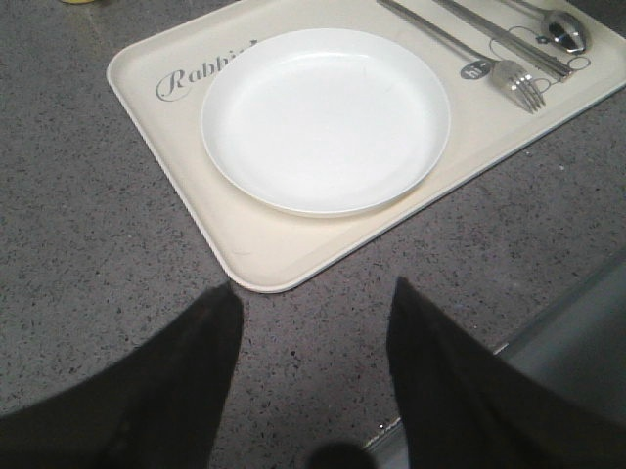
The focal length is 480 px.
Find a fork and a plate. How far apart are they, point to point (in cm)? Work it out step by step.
Fork: pixel (512, 78), depth ≈ 38.2 cm
Plate: pixel (325, 122), depth ≈ 37.0 cm
Offset in the image plane ≈ 15.2 cm
Depth offset = 38.2 - 37.0 = 1.2 cm
Straight-line distance = √(offset in the image plane² + depth offset²) = √(15.2² + 1.2²) = 15.2 cm
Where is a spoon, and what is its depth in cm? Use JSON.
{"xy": [561, 28], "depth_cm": 41.4}
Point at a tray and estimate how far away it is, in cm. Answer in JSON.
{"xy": [268, 249], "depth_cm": 31.4}
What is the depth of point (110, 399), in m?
0.071
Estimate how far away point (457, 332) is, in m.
0.096
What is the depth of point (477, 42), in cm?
41.2
